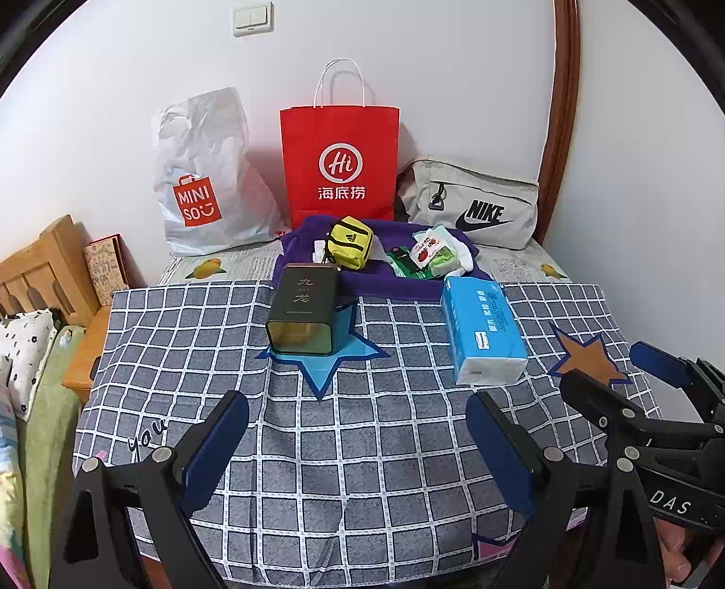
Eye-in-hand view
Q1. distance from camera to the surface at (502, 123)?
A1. 60.9 centimeters

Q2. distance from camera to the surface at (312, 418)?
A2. 28.9 centimeters

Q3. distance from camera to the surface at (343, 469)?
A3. 24.9 centimeters

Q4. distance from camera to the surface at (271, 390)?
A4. 31.4 centimeters

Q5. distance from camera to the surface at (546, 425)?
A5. 26.3 centimeters

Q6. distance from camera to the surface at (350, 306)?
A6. 43.4 centimeters

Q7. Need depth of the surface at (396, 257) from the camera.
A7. 52.7 centimeters

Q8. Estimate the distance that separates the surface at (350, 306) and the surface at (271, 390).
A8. 17.7 centimeters

